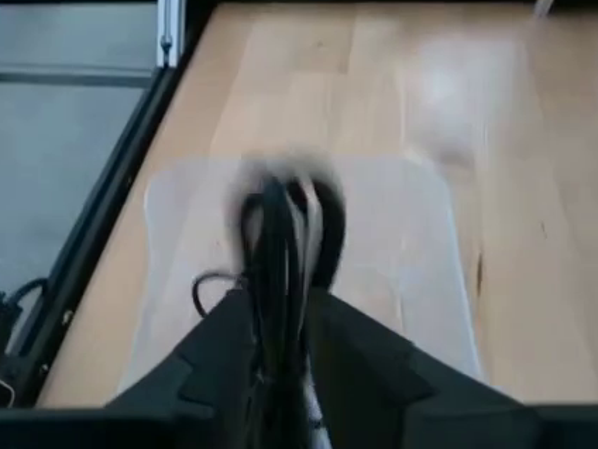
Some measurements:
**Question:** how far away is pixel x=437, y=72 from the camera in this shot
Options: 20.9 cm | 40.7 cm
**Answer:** 40.7 cm

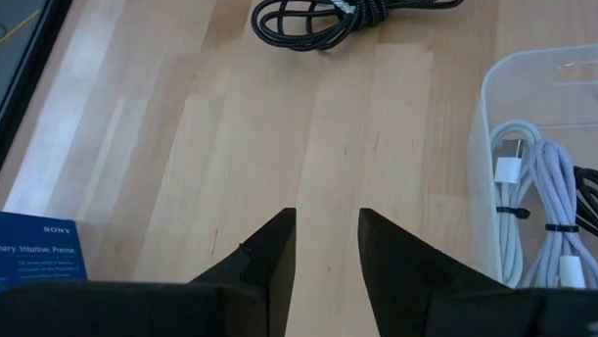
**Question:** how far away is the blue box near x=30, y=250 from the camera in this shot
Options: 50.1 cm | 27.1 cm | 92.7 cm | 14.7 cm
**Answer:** 27.1 cm

